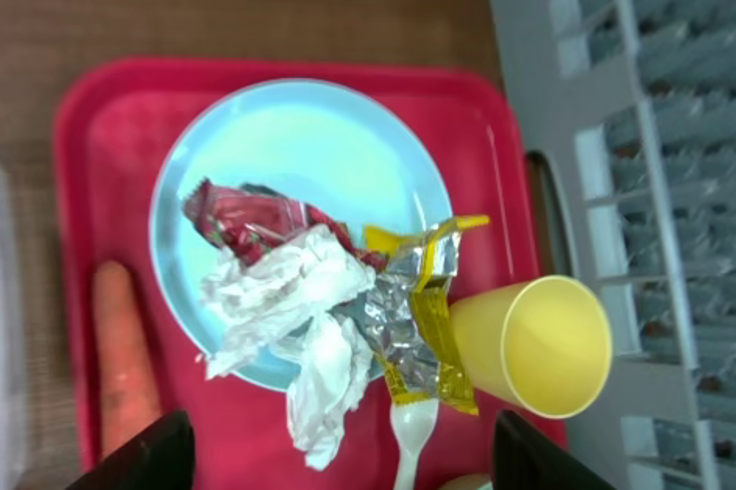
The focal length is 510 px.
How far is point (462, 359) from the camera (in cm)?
29.7
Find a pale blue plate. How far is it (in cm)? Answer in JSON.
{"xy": [300, 138], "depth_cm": 31.7}
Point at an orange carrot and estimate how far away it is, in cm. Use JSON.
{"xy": [130, 395], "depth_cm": 24.6}
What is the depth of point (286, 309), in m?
0.251
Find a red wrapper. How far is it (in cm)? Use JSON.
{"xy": [247, 222], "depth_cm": 27.5}
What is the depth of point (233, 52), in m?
0.315
